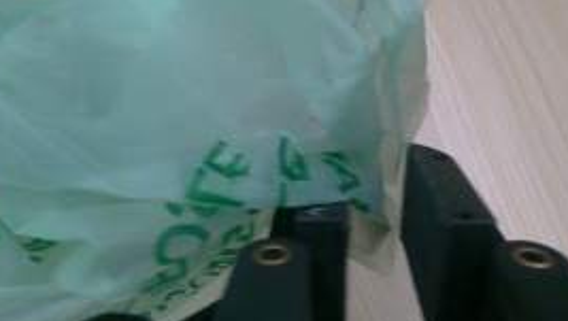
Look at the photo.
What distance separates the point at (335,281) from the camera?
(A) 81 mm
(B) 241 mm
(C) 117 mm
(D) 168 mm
A
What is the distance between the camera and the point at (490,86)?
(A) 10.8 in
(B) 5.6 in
A
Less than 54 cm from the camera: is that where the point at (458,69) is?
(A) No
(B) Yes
B
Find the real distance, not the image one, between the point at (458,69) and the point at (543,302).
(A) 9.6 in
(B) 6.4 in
A
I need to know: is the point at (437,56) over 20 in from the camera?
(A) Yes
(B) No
B
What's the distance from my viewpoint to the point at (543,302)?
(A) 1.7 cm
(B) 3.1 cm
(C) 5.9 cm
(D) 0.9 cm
C
